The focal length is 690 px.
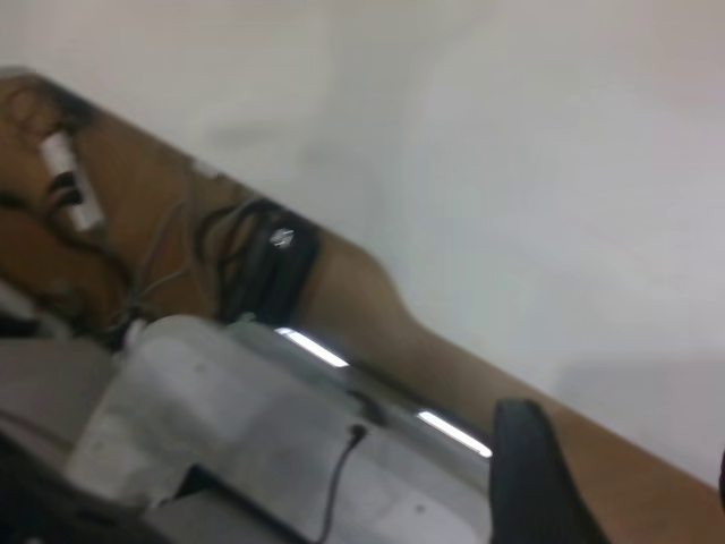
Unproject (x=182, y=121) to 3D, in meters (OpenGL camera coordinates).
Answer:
(-0.122, 0.110, -0.487)

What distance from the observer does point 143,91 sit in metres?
0.498

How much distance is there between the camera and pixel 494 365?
41.2 cm

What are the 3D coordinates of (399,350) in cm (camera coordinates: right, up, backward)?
(8.6, -14.6, -137.8)

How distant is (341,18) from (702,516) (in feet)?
3.667

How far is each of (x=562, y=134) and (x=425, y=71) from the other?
95mm

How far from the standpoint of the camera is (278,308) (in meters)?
1.478

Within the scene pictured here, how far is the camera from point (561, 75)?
41.4 centimetres

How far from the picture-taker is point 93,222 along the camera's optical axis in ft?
5.302

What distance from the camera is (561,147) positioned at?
16.19 inches

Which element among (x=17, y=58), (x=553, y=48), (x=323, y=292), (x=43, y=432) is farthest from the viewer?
(x=323, y=292)

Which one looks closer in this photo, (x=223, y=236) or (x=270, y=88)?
(x=270, y=88)

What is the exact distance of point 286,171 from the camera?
1.514 feet

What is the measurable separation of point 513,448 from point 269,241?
1389 mm

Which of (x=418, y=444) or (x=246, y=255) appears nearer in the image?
(x=418, y=444)

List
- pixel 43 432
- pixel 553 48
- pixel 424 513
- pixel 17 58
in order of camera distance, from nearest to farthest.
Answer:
1. pixel 553 48
2. pixel 17 58
3. pixel 424 513
4. pixel 43 432

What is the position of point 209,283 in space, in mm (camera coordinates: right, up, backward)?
(-323, -13, -1510)

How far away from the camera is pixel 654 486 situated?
121.8 centimetres

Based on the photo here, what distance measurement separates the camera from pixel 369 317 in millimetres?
1405

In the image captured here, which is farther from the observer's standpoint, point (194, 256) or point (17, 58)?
point (194, 256)

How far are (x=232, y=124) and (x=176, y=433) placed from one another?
1.497 ft

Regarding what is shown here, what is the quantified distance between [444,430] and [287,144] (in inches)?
24.86

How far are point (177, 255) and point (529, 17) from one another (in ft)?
4.037
